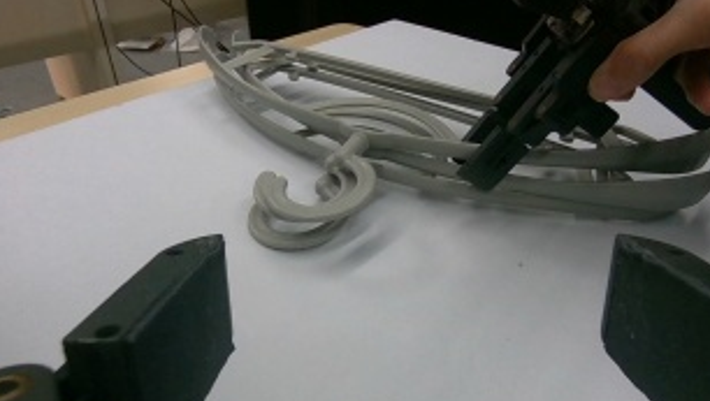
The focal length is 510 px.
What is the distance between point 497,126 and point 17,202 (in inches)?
12.17

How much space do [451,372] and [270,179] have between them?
16.3 cm

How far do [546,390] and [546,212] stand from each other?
0.483 feet

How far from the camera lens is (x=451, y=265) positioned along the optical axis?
0.29m

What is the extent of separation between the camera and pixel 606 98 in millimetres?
251

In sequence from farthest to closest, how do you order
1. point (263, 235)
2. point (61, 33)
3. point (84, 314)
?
point (61, 33), point (263, 235), point (84, 314)

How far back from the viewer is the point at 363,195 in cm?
30.9

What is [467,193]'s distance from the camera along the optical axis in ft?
1.09

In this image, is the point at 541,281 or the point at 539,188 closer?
the point at 541,281

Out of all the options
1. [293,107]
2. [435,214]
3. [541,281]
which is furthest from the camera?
[293,107]

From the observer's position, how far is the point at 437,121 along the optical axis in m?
0.40

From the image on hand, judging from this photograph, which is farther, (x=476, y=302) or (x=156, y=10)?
(x=156, y=10)

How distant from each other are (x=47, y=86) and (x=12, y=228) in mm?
2112

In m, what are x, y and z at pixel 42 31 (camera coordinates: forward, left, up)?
(1.544, 0.914, 0.496)

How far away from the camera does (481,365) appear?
0.767 feet

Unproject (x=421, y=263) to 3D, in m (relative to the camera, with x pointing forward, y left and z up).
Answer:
(0.294, -0.039, -0.037)

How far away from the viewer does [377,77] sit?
431mm

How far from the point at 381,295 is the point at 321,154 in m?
0.14

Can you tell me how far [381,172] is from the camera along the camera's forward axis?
1.142 feet

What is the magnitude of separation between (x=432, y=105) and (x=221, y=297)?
34.8cm

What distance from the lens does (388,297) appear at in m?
0.27

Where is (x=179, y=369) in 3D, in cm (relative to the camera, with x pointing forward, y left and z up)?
(7.8, 2.7, -2.6)

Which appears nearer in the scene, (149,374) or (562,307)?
(149,374)
